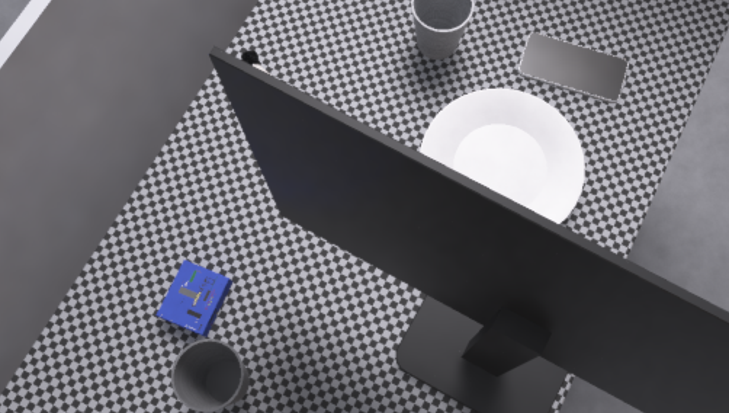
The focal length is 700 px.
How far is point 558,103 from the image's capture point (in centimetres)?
106.9

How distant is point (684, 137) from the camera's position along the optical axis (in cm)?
195.8

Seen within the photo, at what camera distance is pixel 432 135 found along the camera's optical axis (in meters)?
1.038

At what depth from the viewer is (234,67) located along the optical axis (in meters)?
0.509

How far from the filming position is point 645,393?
708 mm

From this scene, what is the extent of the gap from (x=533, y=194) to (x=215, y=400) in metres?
0.532

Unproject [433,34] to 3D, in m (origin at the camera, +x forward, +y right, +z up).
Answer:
(1.010, 0.099, 0.244)

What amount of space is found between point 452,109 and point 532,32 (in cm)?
18.8

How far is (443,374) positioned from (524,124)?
0.392 m

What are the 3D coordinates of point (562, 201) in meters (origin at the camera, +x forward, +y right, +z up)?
(1.005, 0.286, 0.007)

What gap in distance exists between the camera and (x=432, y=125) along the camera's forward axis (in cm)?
104.1

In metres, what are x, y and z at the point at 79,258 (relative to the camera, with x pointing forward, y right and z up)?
(1.143, -0.457, -0.083)

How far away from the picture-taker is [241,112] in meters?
0.591

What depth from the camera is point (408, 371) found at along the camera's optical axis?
93.9 cm

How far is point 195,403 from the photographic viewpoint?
2.808 feet
